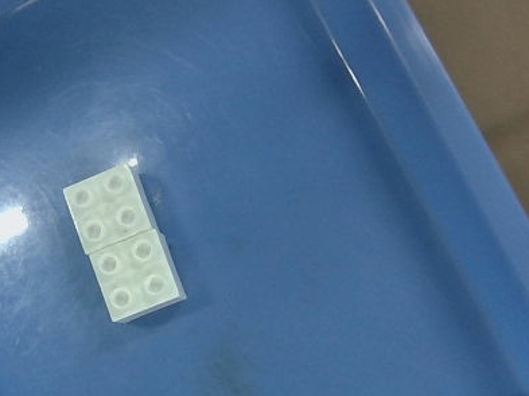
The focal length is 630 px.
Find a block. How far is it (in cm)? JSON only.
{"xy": [109, 208], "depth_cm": 27.6}
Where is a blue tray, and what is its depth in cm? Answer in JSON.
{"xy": [378, 350], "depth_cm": 27.3}
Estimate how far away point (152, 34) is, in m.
0.299
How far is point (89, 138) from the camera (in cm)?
29.9
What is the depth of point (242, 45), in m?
0.292
